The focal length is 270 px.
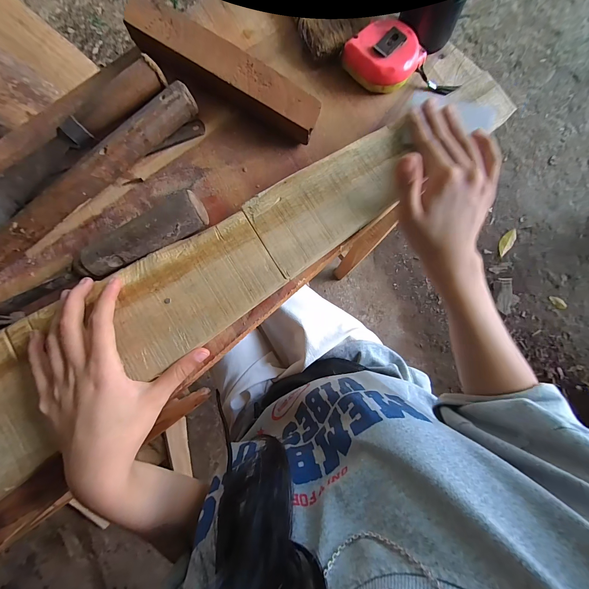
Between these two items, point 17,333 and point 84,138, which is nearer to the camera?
point 17,333

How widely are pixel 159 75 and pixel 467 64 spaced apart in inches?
13.20

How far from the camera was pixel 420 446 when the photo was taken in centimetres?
21.4

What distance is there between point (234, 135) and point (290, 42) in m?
0.13

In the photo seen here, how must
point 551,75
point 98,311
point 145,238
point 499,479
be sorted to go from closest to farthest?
point 499,479 → point 98,311 → point 145,238 → point 551,75

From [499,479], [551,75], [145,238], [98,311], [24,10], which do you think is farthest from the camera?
[551,75]

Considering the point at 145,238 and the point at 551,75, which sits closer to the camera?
the point at 145,238

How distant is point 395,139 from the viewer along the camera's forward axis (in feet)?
0.86

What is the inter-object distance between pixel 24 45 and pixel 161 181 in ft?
3.38

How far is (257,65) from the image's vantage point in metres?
0.27

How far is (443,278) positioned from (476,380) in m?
0.14

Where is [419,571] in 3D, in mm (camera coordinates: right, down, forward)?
(72, 158, 156)

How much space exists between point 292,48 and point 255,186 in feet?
0.56

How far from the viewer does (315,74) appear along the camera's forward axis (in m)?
0.31

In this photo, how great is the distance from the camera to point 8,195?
27.0 centimetres

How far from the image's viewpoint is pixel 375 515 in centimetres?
19.7

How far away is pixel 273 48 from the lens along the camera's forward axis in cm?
30.7

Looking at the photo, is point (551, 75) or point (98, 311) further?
point (551, 75)

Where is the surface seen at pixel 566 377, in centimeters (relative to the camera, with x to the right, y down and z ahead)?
(104.7, 32.0, 104.8)

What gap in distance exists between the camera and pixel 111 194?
28.1cm

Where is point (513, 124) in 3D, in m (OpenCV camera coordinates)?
(0.930, -0.722, 1.155)

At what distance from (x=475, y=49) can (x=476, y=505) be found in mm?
1740

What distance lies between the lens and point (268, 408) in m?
0.41
